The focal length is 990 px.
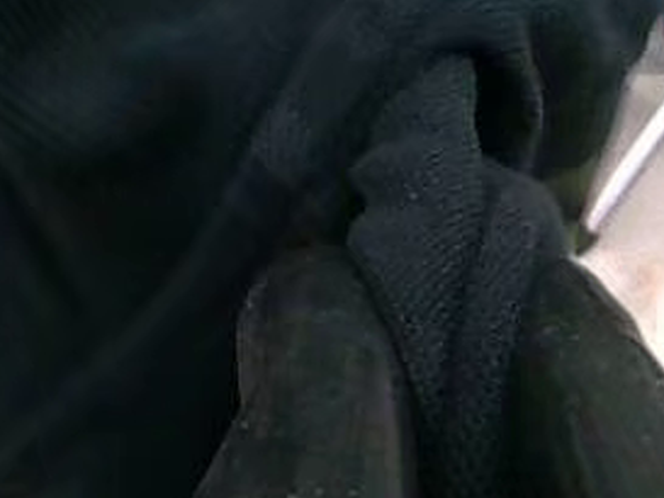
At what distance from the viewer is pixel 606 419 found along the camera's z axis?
0.061 metres

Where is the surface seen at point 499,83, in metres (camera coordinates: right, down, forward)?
(0.016, -0.016, 0.098)

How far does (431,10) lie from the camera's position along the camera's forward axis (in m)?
0.093

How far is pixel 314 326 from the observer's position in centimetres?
7.0

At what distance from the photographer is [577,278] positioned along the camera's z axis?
7.6 centimetres

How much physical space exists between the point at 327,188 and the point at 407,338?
0.025 meters

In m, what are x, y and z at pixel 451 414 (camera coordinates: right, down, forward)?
(0.008, 0.011, 0.067)

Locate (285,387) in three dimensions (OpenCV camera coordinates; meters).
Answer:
(-0.003, 0.009, 0.064)

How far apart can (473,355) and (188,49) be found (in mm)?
48

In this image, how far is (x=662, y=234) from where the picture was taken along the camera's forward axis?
1006mm

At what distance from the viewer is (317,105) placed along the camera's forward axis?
9.2 cm

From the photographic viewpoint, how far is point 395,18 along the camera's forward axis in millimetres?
92

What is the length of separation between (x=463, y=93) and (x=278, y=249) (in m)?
0.022

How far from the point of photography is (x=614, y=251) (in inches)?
38.75

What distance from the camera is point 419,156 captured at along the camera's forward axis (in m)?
0.084

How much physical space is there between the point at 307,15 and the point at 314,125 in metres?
0.012

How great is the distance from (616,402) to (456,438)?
0.011 metres
